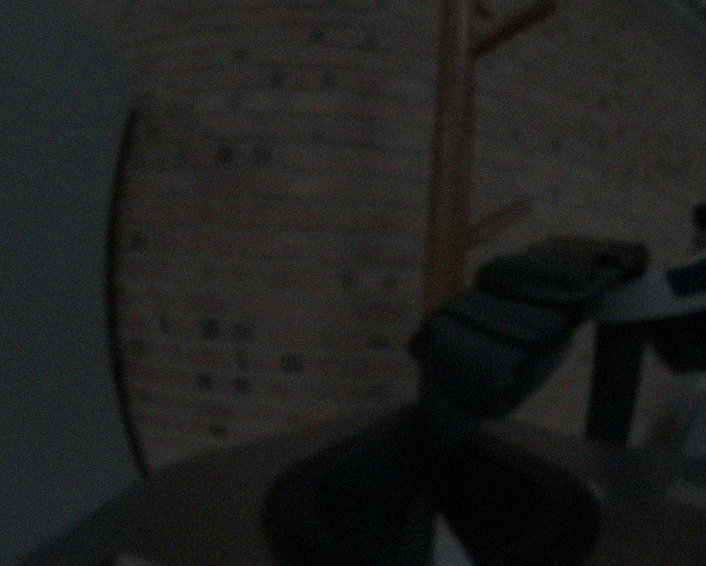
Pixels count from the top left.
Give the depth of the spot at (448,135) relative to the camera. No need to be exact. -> 184 mm
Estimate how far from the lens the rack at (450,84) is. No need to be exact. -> 182 mm
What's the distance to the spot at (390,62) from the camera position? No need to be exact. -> 491 mm
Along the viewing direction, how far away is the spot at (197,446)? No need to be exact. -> 591 mm
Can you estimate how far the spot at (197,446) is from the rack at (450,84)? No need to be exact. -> 821 mm
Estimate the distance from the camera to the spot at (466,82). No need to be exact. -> 178 mm
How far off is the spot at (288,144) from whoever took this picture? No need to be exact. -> 520 mm
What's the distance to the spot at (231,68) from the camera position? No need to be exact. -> 510 mm
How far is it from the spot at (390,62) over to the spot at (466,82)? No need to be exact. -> 440 mm
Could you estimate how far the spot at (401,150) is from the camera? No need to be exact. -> 509 mm
